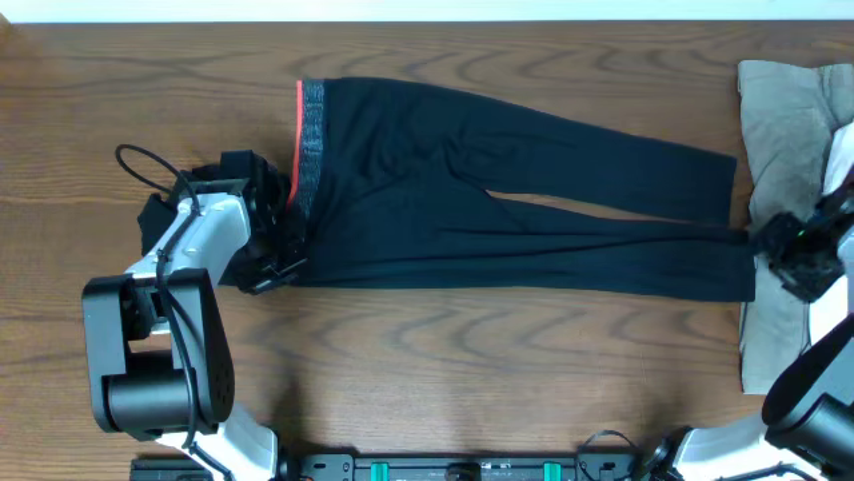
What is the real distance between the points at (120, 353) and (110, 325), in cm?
2.3
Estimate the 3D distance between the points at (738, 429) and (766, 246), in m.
0.291
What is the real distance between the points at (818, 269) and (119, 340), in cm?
73.9
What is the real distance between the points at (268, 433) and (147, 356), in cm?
25.4
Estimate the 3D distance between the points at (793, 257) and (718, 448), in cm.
27.7
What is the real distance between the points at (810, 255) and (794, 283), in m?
0.077
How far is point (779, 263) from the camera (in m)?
0.771
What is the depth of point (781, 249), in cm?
77.0
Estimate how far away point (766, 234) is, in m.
0.780
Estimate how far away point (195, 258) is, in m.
0.519
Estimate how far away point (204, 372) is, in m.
0.467
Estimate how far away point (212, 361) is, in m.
0.480
